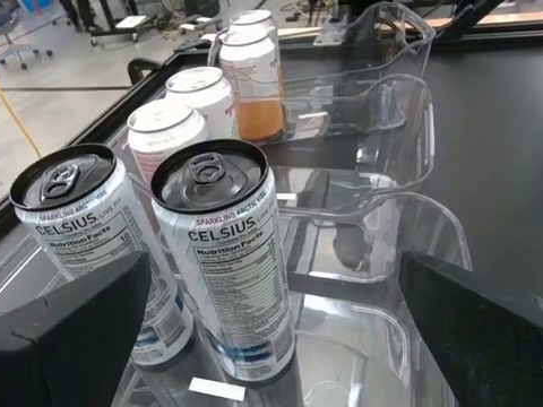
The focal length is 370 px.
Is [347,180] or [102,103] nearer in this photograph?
[347,180]

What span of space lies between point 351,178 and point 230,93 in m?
0.153

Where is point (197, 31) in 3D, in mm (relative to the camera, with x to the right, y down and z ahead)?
(-779, -1805, 3787)

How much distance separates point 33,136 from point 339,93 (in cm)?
285.9

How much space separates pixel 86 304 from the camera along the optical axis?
0.069m

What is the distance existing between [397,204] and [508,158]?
136 mm

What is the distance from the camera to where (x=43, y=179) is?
0.577 ft

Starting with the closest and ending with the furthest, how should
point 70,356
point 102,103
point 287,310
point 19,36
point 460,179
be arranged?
1. point 70,356
2. point 287,310
3. point 460,179
4. point 102,103
5. point 19,36

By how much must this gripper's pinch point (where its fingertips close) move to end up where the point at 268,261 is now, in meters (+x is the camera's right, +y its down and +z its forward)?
(-0.004, 0.008, 0.066)

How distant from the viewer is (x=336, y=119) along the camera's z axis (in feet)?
1.596

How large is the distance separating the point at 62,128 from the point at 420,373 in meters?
3.034

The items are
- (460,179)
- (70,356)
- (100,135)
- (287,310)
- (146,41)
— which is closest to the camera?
(70,356)

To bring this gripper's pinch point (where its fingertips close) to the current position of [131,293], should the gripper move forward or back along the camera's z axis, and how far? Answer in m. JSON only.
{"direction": "back", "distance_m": 0.021}

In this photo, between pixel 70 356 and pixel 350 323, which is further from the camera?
pixel 350 323

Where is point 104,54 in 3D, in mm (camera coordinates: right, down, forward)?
(-1800, -1604, 3821)

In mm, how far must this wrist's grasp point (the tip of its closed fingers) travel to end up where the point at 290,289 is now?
189

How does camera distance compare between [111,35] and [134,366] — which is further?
[111,35]

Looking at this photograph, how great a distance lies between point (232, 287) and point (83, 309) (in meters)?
0.109

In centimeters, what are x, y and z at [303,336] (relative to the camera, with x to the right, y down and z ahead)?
(2.3, 9.5, 26.3)

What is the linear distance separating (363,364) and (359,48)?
57.0 cm

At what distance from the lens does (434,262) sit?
0.098m

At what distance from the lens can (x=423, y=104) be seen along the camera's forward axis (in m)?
0.297

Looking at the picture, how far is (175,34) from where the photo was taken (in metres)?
3.903

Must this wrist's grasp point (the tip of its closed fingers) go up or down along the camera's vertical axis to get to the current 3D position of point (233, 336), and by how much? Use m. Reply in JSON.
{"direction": "down", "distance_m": 0.054}

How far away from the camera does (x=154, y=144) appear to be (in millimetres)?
273

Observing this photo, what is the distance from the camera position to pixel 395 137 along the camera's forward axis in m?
0.438

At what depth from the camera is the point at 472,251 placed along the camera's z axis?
0.306m
